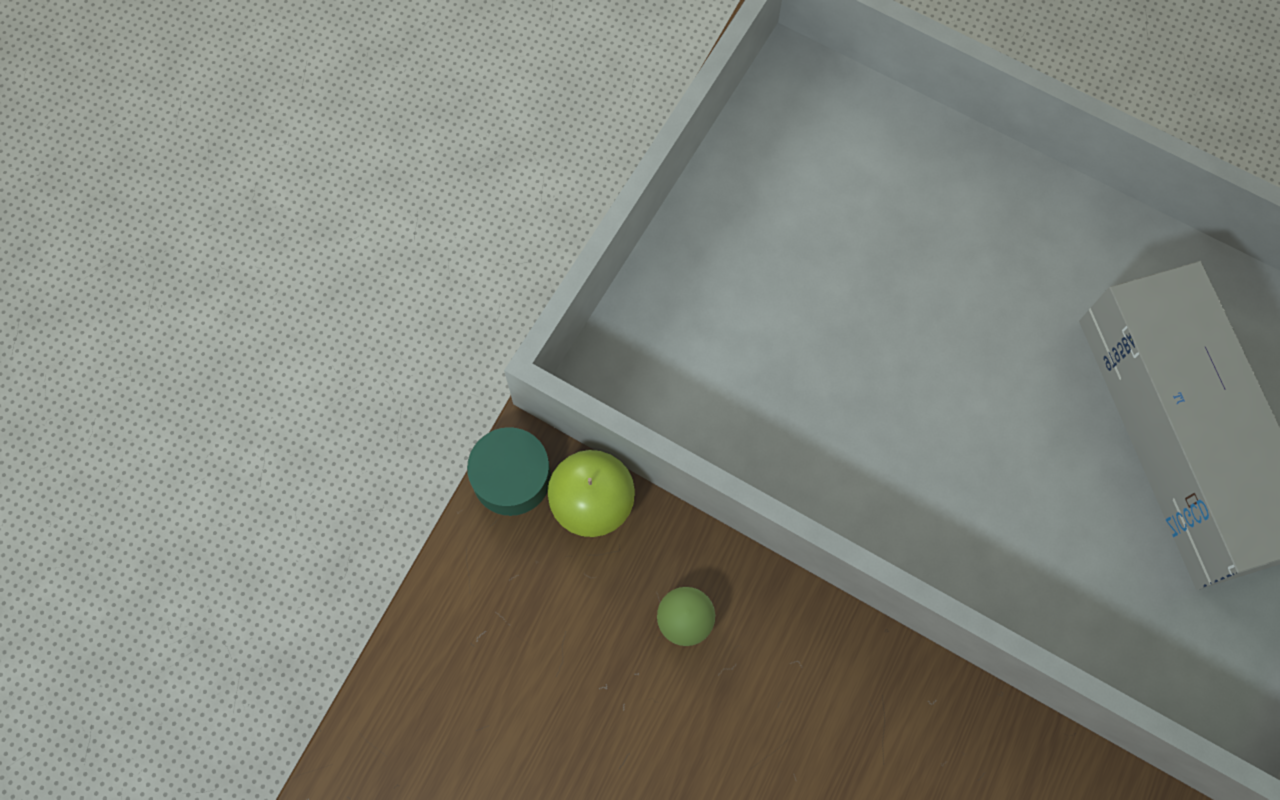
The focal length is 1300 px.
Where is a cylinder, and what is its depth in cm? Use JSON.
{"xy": [509, 471], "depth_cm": 91.1}
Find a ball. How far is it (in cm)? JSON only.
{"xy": [686, 616], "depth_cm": 87.0}
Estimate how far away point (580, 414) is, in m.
0.88
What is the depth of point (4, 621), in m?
1.57
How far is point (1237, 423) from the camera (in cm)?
88.4
